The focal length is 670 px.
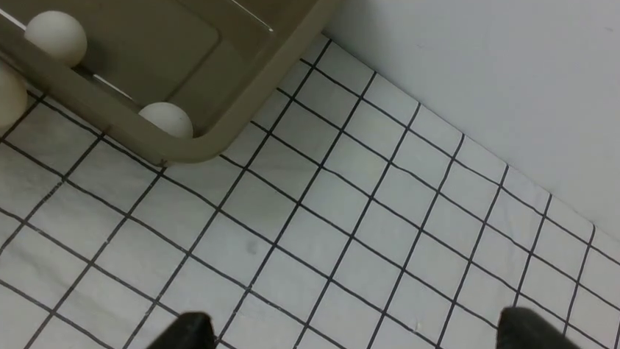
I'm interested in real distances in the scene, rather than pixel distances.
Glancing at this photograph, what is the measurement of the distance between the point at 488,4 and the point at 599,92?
0.11 metres

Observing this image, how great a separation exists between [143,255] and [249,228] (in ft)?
0.26

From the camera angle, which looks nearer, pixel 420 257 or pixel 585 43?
pixel 585 43

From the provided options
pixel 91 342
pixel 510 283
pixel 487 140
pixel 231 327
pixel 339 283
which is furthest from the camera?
pixel 487 140

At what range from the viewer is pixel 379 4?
0.54m

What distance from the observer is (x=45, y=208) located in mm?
450

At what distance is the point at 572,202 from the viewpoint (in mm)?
602

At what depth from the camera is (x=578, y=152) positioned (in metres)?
0.56

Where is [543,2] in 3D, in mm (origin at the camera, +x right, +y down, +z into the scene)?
(165, -122, 471)

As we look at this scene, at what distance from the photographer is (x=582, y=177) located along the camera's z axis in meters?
0.57

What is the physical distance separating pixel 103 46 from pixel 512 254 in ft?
1.22

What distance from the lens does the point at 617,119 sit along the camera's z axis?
0.51 metres

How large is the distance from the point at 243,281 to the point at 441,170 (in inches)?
8.16

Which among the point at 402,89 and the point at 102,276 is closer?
the point at 102,276

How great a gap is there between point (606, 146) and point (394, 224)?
0.603 ft

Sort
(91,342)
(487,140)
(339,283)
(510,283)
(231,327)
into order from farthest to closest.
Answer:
(487,140)
(510,283)
(339,283)
(231,327)
(91,342)

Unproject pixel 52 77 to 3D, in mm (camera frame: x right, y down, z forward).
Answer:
(-148, -56, 393)

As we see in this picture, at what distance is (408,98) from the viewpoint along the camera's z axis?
598mm

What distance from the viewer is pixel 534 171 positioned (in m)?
0.60

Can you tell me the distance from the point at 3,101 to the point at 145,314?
0.17 m

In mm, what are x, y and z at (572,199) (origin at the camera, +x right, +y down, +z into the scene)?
(239, 23, 600)

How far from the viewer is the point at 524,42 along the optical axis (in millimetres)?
503

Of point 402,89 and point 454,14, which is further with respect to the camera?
point 402,89
